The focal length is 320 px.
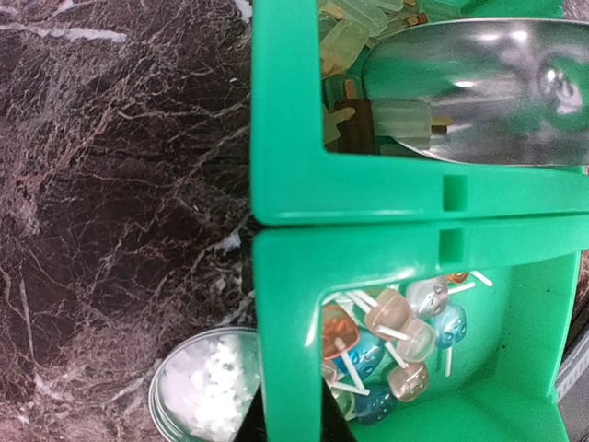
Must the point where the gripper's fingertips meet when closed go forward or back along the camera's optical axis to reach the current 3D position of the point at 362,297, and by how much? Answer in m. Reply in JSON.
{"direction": "forward", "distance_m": 0.031}

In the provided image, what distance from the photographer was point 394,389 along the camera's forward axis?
0.442 feet

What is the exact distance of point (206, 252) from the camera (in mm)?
129

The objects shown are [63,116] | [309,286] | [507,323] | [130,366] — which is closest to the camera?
[309,286]

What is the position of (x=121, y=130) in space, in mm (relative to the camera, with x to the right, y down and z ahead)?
(-68, -38, 115)

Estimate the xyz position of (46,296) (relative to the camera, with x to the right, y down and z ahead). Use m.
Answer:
(-0.114, 0.035, 0.117)

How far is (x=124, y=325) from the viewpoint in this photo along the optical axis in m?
0.13

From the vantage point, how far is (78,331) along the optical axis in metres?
0.12

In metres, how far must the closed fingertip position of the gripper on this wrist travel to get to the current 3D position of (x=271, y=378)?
0.05

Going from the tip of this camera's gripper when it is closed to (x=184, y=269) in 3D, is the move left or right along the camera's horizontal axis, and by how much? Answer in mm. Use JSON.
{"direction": "left", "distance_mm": 46}

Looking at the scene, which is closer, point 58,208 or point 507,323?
point 58,208

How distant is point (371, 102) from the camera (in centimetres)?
12.0

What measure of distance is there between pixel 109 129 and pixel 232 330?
10.3cm

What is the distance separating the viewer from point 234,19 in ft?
0.38

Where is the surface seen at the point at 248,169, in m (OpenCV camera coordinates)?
(-0.016, -0.021, 0.128)

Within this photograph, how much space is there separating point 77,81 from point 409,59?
0.14 meters

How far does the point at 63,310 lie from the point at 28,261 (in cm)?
2.9

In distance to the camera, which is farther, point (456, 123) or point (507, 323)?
point (507, 323)

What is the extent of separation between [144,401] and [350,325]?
4.40 inches

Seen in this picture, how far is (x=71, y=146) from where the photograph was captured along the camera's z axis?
111 millimetres

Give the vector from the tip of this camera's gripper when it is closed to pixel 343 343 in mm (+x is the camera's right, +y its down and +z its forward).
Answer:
(21, -4, 30)

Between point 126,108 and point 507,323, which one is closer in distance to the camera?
point 126,108

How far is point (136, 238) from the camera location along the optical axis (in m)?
0.12

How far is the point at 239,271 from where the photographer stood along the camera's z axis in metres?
0.13

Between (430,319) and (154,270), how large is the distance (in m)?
0.13

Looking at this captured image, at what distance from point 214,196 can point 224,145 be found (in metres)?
0.02

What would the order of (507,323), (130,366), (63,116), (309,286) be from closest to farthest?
1. (309,286)
2. (63,116)
3. (130,366)
4. (507,323)
